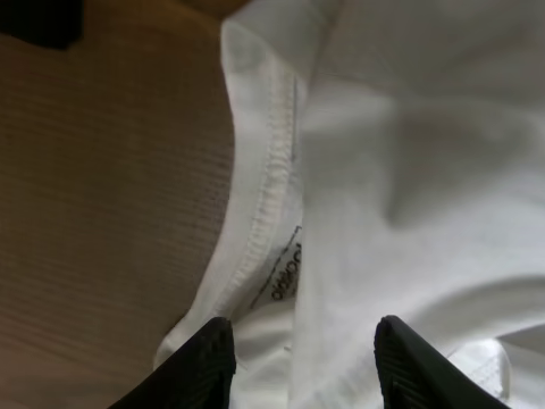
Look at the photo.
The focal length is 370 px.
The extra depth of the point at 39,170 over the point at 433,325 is 1.4 inches.
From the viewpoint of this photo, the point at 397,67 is 4.0 inches away.
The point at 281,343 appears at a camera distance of 5.6 inches.
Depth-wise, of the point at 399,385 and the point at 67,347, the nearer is the point at 399,385.
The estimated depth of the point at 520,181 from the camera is 4.1 inches.
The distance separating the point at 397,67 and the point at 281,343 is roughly 4.1 inches.
